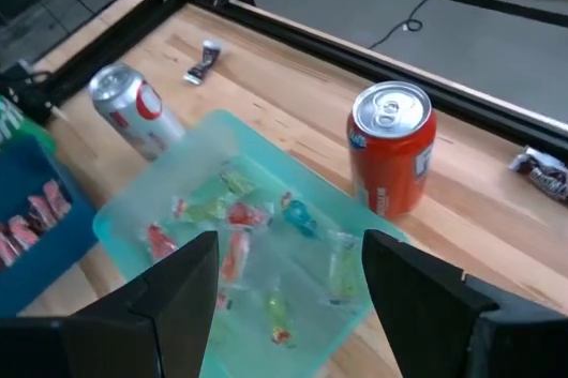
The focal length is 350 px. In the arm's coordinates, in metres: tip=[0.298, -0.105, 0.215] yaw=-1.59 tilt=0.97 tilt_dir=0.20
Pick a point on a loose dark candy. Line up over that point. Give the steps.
Loose dark candy: pixel (554, 177)
Spot straight below the gripper: (357, 349)
Offset right in the image ≈ 0.186 m
Offset up in the image ≈ 0.126 m
Image right, in the arm's axes = (cos(yaw), sin(yaw)) = (cos(-1.59), sin(-1.59)) = (-0.019, -1.000)
Image up, in the arm's axes = (-sin(yaw), cos(yaw)) = (1.000, -0.019)
Move = offset right * image right + offset up * image up = 0.186 * (-0.019, -1.000) + 0.126 * (1.000, -0.019) = (0.122, -0.188) m
Goal = tip + move = (0.298, -0.105) + (0.122, -0.188) = (0.420, -0.293) m
Distance to move = sqrt(0.122^2 + (-0.188)^2) = 0.224 m
Lined up before the move (within 0.02 m)? 0.224 >= 0.02, so no
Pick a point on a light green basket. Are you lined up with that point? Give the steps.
Light green basket: pixel (234, 259)
Spot straight below the gripper: (357, 349)
Offset right in the image ≈ -0.108 m
Offset up in the image ≈ 0.084 m
Image right, in the arm's axes = (cos(yaw), sin(yaw)) = (cos(-1.59), sin(-1.59)) = (-0.019, -1.000)
Image up, in the arm's axes = (-sin(yaw), cos(yaw)) = (1.000, -0.019)
Move = offset right * image right + offset up * image up = -0.108 * (-0.019, -1.000) + 0.084 * (1.000, -0.019) = (0.086, 0.106) m
Goal = tip + move = (0.298, -0.105) + (0.086, 0.106) = (0.384, 0.001) m
Distance to move = sqrt(0.086^2 + 0.106^2) = 0.136 m
Lined up (within 0.02 m)? 0.136 >= 0.02, so no
